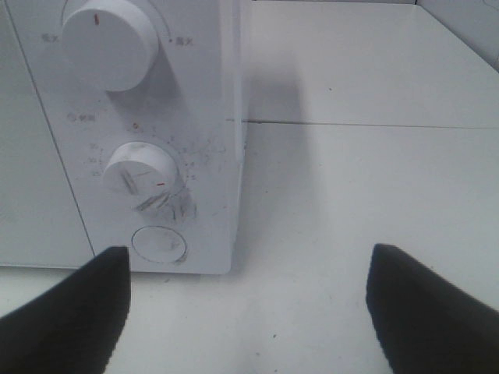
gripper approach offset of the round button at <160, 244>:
0.12 meters
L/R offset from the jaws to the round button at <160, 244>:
left: 0.06 meters
